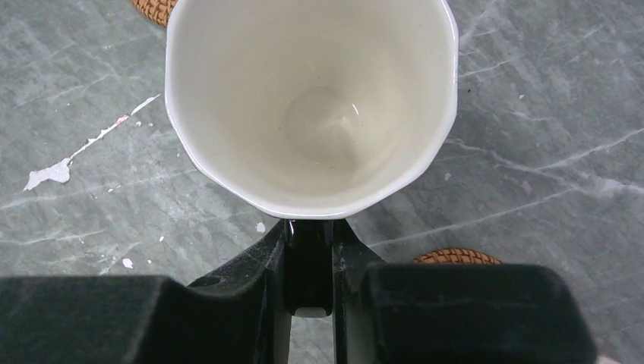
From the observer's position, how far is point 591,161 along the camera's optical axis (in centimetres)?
22.2

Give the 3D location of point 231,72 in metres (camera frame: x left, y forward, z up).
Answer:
(0.033, 0.114, 0.037)

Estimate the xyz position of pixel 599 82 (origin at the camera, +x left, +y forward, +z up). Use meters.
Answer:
(-0.186, 0.223, 0.067)

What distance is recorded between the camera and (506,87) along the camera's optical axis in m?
0.224

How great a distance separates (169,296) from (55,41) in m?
0.287

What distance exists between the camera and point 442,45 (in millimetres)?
102

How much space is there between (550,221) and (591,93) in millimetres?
93

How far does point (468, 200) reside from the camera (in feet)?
0.728

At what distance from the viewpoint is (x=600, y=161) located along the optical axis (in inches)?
8.72

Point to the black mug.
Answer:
(310,98)

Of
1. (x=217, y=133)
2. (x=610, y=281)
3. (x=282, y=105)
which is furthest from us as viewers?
(x=610, y=281)

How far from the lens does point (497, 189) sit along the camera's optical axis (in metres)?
0.222

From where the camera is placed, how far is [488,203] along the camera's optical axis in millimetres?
222

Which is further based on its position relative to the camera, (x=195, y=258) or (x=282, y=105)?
(x=195, y=258)

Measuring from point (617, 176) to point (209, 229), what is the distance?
10.98 inches

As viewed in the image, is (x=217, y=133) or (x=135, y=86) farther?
(x=135, y=86)

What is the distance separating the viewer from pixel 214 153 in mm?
101

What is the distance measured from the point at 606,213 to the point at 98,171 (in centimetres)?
34.9
